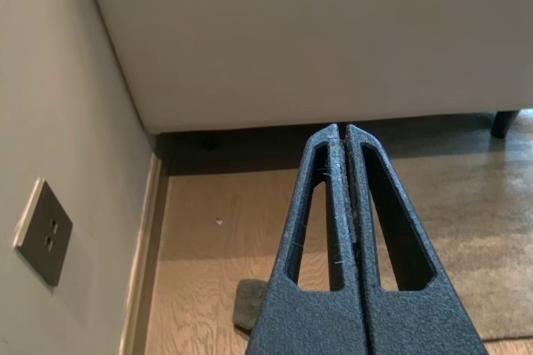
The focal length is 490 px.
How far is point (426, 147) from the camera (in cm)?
107.3
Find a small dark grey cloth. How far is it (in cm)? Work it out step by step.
Pixel: (252, 288)
Edges: (243, 330), (253, 279)
Size in the image = sqrt((253 - 243)**2 + (330 - 279)**2) = 52 px
Real size ~ 8.2 cm
Distance = focal length * real size / size in the image = 490 * 8.2 / 52 = 77.3 cm
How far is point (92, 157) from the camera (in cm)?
66.3
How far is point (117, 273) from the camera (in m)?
0.739
